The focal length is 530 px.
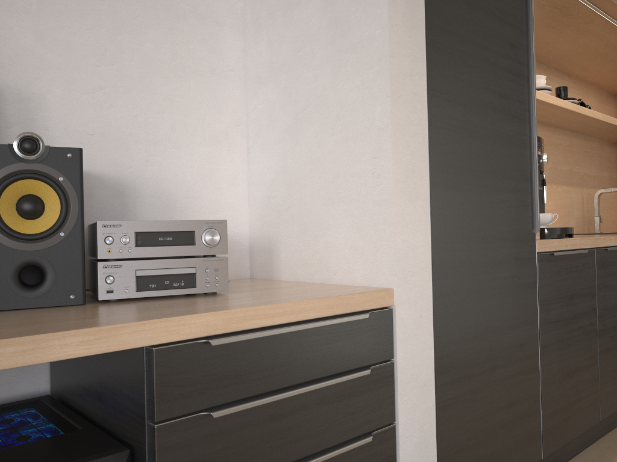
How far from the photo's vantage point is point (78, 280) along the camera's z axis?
43.3 inches

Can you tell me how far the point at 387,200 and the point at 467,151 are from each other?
0.37 meters

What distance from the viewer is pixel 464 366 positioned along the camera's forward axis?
1487mm

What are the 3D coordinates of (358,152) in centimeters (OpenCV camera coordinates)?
(13, -20, 138)

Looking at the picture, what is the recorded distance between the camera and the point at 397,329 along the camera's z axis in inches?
50.9

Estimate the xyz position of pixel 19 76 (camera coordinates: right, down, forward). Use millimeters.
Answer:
(-701, -375, 1297)

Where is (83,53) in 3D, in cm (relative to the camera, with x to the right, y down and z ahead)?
(-59, -47, 140)

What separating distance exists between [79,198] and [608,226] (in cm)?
377

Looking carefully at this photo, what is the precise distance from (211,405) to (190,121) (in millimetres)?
933

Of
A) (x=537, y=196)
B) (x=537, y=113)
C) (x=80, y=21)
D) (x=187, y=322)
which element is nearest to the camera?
(x=187, y=322)

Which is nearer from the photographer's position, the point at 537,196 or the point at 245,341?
the point at 245,341

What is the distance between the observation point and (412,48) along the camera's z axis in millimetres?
1358

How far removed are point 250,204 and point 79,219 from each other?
0.69 metres

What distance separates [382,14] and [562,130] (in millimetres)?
2478

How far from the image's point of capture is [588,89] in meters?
3.64

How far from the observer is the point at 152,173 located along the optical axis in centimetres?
152

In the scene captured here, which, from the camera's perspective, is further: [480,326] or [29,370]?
[480,326]

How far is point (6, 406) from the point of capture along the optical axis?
1161mm

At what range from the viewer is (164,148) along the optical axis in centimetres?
155

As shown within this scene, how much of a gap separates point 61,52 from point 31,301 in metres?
0.67

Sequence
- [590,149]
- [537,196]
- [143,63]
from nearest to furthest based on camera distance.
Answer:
[143,63] < [537,196] < [590,149]

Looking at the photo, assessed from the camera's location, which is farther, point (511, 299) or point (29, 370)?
point (511, 299)

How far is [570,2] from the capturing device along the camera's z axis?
2.34 metres
